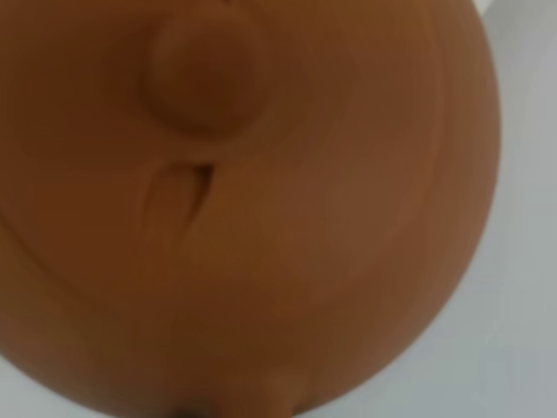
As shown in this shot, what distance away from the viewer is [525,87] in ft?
1.644

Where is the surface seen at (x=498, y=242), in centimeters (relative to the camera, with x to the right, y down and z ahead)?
(11.9, 1.9, 46.7)

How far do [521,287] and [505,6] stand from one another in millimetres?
178

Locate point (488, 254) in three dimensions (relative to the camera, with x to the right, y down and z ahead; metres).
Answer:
(0.114, 0.025, 0.466)

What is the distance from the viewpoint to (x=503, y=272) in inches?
18.09

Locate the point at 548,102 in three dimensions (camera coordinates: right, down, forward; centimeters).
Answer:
(15.2, -6.0, 49.4)

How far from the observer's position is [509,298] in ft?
1.487

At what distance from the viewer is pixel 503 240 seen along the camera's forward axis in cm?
46.7

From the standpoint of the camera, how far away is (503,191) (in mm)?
479

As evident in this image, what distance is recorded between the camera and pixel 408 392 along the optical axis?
443mm

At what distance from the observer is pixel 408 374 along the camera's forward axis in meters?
0.447

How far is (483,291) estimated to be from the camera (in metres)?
0.457

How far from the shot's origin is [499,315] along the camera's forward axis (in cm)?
45.1
